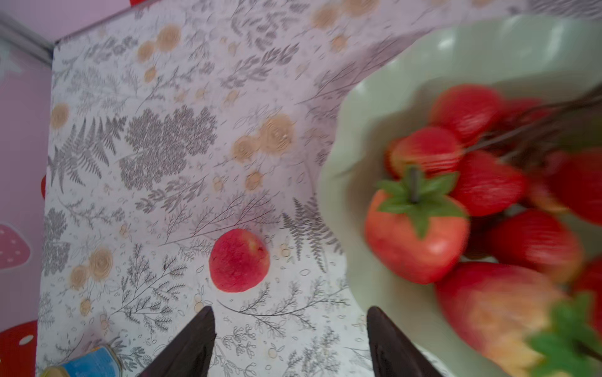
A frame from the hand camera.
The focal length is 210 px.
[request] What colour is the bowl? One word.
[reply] Green
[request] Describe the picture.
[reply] A pale green bowl of red artificial fruit sits on a cloth with a botanical print, with a small pinkish-red ball beside it and two dark gripper fingers at the bottom edge.
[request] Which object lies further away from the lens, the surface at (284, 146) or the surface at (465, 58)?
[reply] The surface at (284, 146).
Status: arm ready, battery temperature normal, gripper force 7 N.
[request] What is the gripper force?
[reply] The gripper force is 7 N.
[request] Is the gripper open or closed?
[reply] The gripper is open.
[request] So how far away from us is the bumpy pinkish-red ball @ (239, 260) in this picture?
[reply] 182 millimetres.
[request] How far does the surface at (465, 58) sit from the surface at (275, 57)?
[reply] 190 millimetres.
